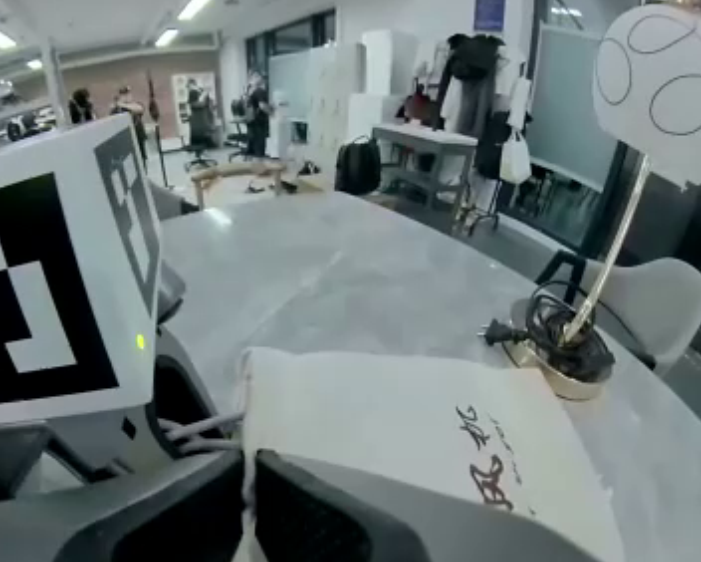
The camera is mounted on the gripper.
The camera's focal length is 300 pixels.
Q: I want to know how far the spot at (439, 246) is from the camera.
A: Around 569 millimeters
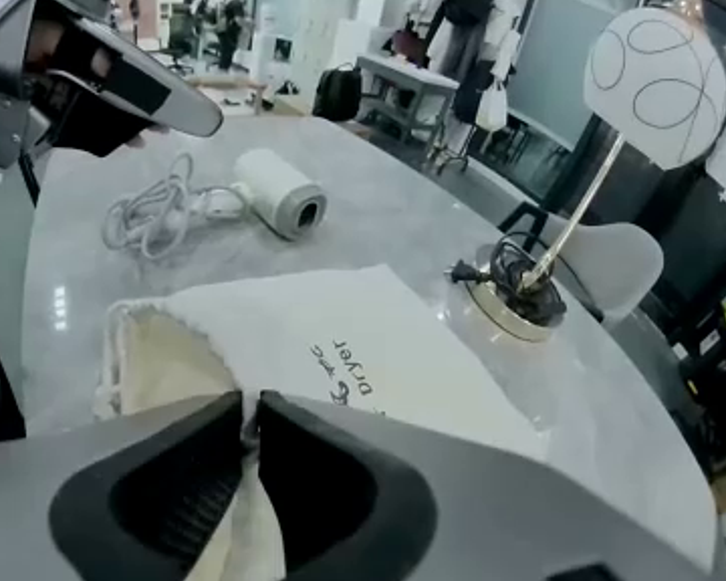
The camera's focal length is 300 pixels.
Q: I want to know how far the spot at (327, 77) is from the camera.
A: Around 1829 millimeters
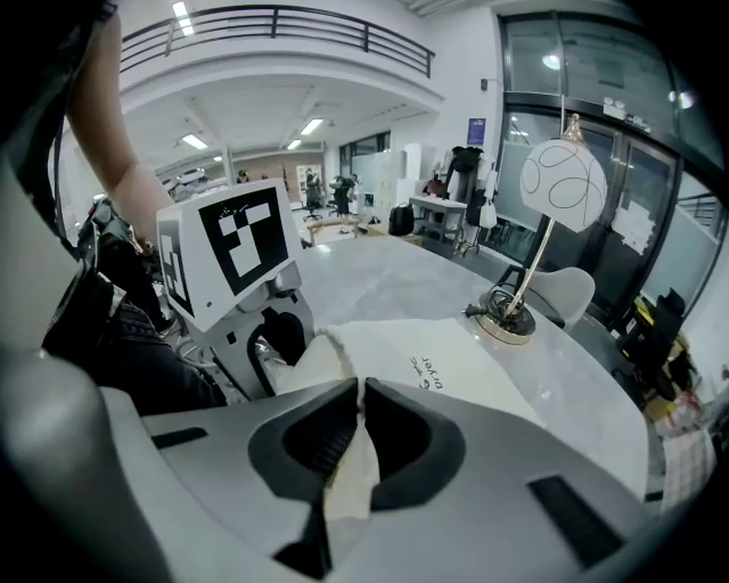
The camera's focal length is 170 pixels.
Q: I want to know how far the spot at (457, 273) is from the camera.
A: Around 498 millimeters
